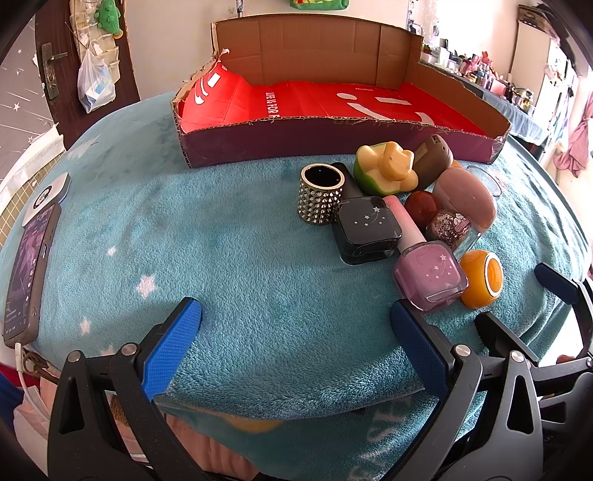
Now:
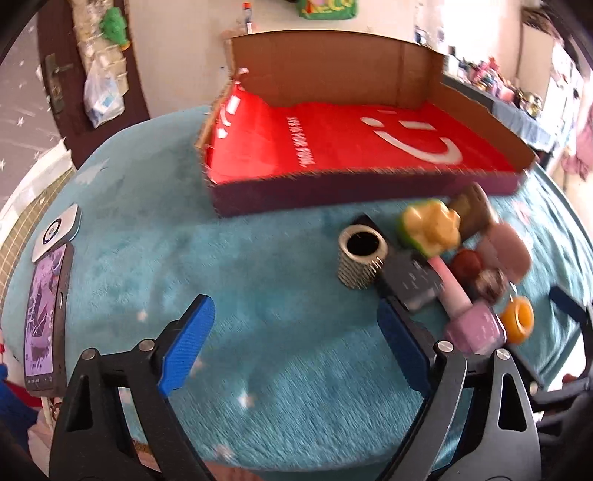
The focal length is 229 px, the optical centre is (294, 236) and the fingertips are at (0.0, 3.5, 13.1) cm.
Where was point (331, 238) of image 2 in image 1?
[289, 181]
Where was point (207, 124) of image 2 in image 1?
[184, 88]
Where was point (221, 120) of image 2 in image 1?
[200, 89]
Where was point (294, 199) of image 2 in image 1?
[257, 147]
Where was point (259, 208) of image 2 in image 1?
[227, 159]
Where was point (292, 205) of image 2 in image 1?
[257, 156]
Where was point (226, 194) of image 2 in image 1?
[194, 143]
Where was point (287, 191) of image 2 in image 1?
[250, 138]
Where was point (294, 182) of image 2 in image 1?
[254, 127]
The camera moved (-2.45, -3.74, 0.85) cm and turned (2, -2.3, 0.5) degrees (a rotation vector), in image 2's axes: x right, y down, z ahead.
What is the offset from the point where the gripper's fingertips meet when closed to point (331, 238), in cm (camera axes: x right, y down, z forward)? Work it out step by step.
In image 1: (289, 181)
Lens distortion: small
Corrected for the turn = (289, 181) rotated by (-2, 2.3, -0.5) degrees = (298, 189)
Shift in y = 189 - 238 = -49 px
Pixels from centre = 189 - 236 = -47 px
Depth = (focal length · move down - pixels from centre · move ahead) / shift = (229 · (-3.74) - (-47) · 0.85) / (-49) = (-856.46 - (-39.95)) / (-49) = -816.51 / (-49) = 16.7 cm
Right of the camera = (x - centre x) · depth / focal length = (331 - 294) · 16.7 / 229 = 2.7 cm
Down from the camera = (y - centre y) · depth / focal length = (238 - 236) · 16.7 / 229 = 0.1 cm
Offset = (right, down, depth) - fingertips = (2.7, 0.1, 16.7) - (0.0, 3.5, 13.1) = (2.7, -3.4, 3.6) cm
Is that point where the fingertips would close? no
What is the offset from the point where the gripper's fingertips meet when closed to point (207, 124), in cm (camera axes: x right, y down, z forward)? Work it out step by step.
In image 1: (184, 88)
Lens distortion: too large to triangulate
Estimated depth ≈ 15.7 cm
Right of the camera ≈ -6.9 cm
Down from the camera ≈ -8.9 cm
Offset = (right, down, depth) - fingertips = (-6.9, -8.9, 15.7) - (0.0, 3.5, 13.1) = (-6.9, -12.4, 2.6) cm
Is that point where the fingertips would close? no
